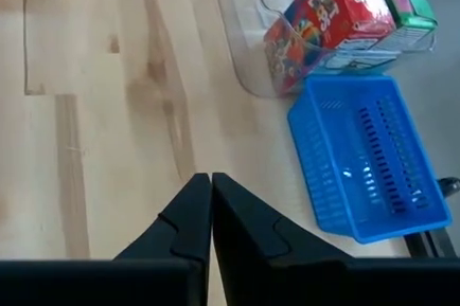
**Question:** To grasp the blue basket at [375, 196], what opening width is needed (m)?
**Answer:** ~0.116 m

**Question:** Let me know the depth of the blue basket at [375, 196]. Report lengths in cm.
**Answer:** ~36.4 cm

